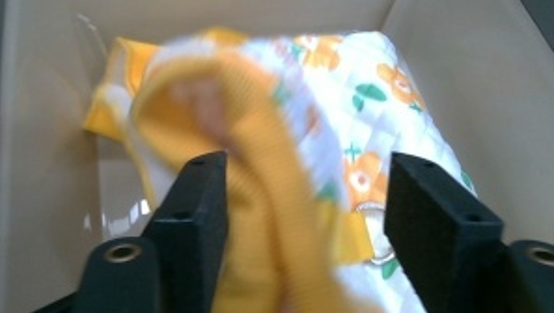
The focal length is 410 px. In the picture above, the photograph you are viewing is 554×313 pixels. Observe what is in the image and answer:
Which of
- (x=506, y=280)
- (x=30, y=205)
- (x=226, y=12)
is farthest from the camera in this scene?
(x=226, y=12)

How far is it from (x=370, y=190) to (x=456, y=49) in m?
0.089

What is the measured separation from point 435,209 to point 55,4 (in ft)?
0.535

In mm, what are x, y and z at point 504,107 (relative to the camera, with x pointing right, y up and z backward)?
(97, 21, -174)

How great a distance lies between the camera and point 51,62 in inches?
6.21

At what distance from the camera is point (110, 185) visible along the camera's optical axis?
0.616 ft

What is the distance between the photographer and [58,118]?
0.517ft

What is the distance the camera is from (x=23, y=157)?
0.123 metres

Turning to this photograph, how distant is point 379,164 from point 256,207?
6.9 centimetres

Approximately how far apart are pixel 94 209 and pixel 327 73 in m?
0.117

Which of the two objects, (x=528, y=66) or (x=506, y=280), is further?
(x=528, y=66)

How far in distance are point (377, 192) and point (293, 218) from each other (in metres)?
0.063

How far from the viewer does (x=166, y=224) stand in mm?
72

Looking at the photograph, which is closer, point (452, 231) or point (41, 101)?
point (452, 231)

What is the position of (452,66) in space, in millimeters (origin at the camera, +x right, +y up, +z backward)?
(87, 45, -202)

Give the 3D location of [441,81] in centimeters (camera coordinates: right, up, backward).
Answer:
(8.5, 3.9, -21.1)

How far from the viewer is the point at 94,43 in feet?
0.625

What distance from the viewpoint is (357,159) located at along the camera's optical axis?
164mm

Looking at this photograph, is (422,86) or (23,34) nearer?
(23,34)

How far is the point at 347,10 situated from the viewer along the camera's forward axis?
0.220 meters

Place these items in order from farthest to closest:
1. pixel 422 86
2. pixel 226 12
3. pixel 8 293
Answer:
pixel 422 86 > pixel 226 12 > pixel 8 293

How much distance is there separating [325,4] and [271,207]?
0.459ft

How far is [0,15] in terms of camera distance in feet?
0.412
